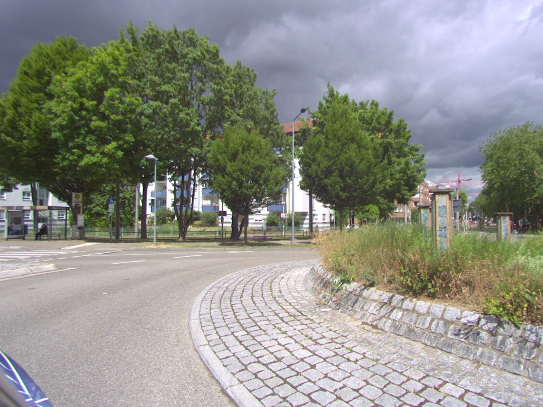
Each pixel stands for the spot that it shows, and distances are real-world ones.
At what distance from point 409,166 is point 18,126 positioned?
1160 inches

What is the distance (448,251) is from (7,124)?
26.9 meters

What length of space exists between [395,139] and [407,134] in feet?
4.33

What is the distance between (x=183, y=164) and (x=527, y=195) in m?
60.4

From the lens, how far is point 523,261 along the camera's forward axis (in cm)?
342

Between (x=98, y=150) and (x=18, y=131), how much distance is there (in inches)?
263

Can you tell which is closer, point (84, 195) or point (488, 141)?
point (84, 195)

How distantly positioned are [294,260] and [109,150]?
14.0 m

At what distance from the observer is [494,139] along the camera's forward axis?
66863mm

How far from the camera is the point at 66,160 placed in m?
21.1

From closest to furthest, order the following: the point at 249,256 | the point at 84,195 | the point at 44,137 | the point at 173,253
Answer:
the point at 249,256
the point at 173,253
the point at 44,137
the point at 84,195

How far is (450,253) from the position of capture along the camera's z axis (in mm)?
3801

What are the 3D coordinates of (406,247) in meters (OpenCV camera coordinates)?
(1.79, 0.56, 4.41)

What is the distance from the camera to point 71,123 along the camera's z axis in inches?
805

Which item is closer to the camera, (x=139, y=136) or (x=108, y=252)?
(x=108, y=252)

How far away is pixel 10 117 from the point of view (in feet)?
71.9

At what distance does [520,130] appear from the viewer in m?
59.1

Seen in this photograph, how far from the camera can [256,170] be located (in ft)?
61.9

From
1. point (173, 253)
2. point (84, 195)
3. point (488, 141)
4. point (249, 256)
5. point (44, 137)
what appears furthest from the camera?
point (488, 141)

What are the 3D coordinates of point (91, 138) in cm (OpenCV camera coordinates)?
(-1095, -384, 2096)

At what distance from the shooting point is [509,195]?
198 ft

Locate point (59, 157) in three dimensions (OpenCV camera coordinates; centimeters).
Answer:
(-1414, -295, 2308)

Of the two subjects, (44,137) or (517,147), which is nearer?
(44,137)
